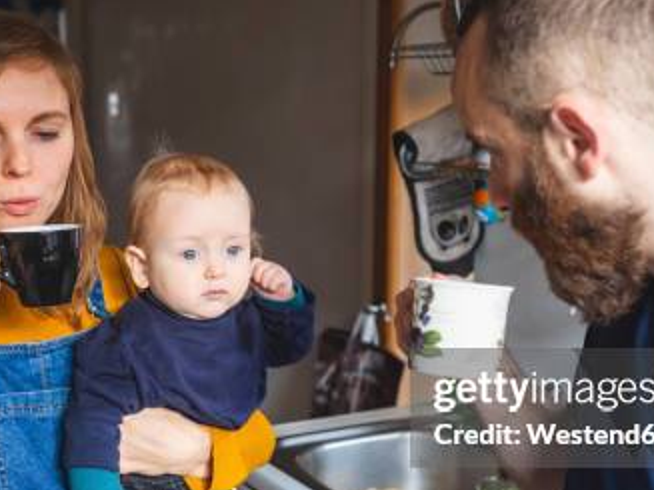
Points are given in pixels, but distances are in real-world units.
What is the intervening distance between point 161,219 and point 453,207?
101cm

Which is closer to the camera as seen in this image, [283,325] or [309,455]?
[283,325]

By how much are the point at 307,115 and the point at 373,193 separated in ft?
1.62

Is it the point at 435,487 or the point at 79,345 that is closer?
the point at 79,345

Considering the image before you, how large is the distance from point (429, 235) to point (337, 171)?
118 cm

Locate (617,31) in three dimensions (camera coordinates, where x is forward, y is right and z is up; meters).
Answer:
(0.85, 0.25, 0.18)

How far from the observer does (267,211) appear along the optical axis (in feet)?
12.2

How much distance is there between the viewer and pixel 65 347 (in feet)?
3.81

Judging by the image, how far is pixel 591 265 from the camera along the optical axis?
36.2 inches

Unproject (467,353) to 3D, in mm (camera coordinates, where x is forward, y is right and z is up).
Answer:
(1215, 172, -133)

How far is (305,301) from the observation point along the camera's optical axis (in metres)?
1.35

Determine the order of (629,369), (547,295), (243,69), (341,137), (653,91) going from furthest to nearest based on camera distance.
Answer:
(243,69), (341,137), (547,295), (629,369), (653,91)

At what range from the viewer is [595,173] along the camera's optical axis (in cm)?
88

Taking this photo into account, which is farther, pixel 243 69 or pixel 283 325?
pixel 243 69

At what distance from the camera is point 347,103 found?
3206 mm

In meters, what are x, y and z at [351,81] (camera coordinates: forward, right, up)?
(3.18, 0.08, 0.53)

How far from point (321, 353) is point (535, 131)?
204 cm

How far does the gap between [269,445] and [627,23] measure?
0.76 m

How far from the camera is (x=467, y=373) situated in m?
1.23

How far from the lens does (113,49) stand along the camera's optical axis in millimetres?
5411

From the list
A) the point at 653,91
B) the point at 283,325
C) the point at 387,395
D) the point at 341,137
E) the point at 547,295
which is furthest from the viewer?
the point at 341,137

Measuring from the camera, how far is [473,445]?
6.59 ft

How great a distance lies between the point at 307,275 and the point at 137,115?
196 centimetres
